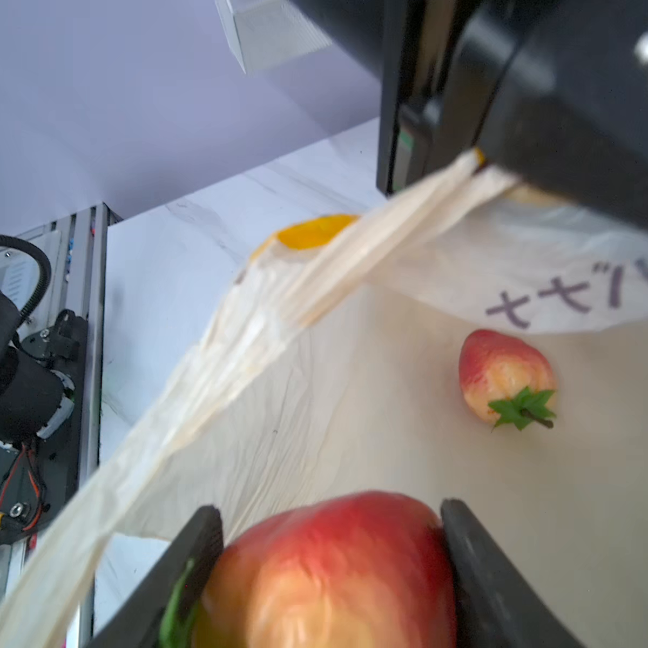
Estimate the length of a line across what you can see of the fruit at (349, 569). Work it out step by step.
Actual size ≈ 4.6 cm
Opposite edges: (214, 569), (452, 569)
Size in pixels = 452 - 214 = 238 px
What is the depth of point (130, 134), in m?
0.482
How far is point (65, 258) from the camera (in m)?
0.476
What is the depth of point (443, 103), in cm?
7.0
